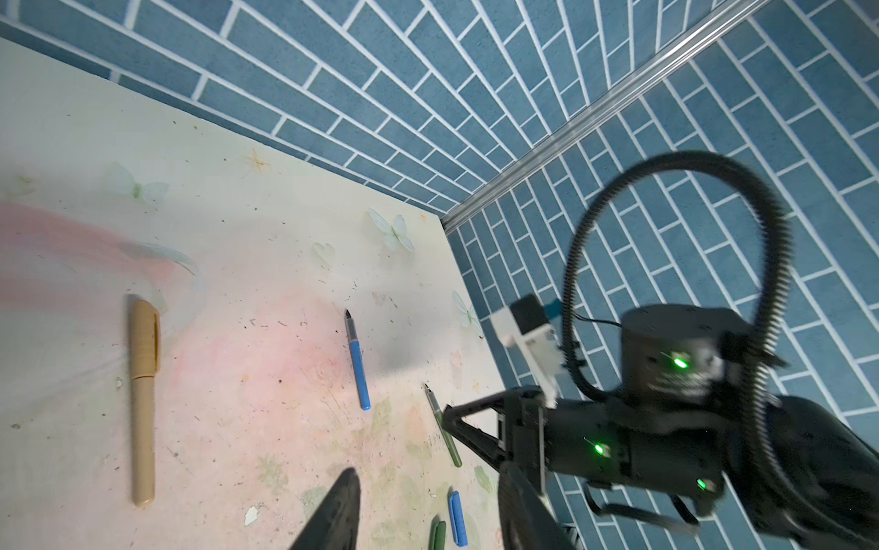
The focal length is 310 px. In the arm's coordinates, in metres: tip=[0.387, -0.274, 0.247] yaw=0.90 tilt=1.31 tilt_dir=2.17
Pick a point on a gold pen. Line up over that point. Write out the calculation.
Gold pen: at (144, 316)
Spot straight below the gripper: (168, 542)
Offset right in the image ≈ -0.081 m
Offset up in the image ≈ 0.132 m
Image right, in the arm's axes = (cos(yaw), sin(yaw)) = (cos(0.90), sin(0.90)) = (0.622, 0.783)
Image up, in the arm's axes = (-sin(yaw), cos(yaw)) = (-0.783, 0.622)
Move = offset right · image right + offset up · image up = -0.081 · (0.622, 0.783) + 0.132 · (-0.783, 0.622) = (-0.154, 0.019) m
Target = tip + move = (0.387, -0.274) + (-0.154, 0.019) = (0.233, -0.255) m
Distance to move = √((-0.154)² + 0.019²) = 0.155 m
Lined up before the move (within 0.02 m)? 0.155 ≥ 0.02, so no
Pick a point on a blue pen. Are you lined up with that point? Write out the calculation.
Blue pen: at (349, 321)
Spot straight below the gripper: (168, 542)
Offset right in the image ≈ 0.100 m
Offset up in the image ≈ 0.223 m
Image right, in the arm's axes = (cos(yaw), sin(yaw)) = (cos(0.90), sin(0.90)) = (0.622, 0.783)
Image up, in the arm's axes = (-sin(yaw), cos(yaw)) = (-0.783, 0.622)
Move = offset right · image right + offset up · image up = 0.100 · (0.622, 0.783) + 0.223 · (-0.783, 0.622) = (-0.112, 0.217) m
Target = tip + move = (0.387, -0.274) + (-0.112, 0.217) = (0.275, -0.057) m
Distance to move = √((-0.112)² + 0.217²) = 0.244 m
Lined up (within 0.02 m)? 0.244 ≥ 0.02, so no
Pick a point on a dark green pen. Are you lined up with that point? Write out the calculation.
Dark green pen: at (431, 399)
Spot straight below the gripper: (168, 542)
Offset right in the image ≈ 0.268 m
Offset up in the image ≈ 0.179 m
Image right, in the arm's axes = (cos(yaw), sin(yaw)) = (cos(0.90), sin(0.90)) = (0.622, 0.783)
Image up, in the arm's axes = (-sin(yaw), cos(yaw)) = (-0.783, 0.622)
Move = offset right · image right + offset up · image up = 0.268 · (0.622, 0.783) + 0.179 · (-0.783, 0.622) = (0.027, 0.321) m
Target = tip + move = (0.387, -0.274) + (0.027, 0.321) = (0.414, 0.047) m
Distance to move = √(0.027² + 0.321²) = 0.322 m
Lined up (within 0.02 m)? 0.322 ≥ 0.02, so no
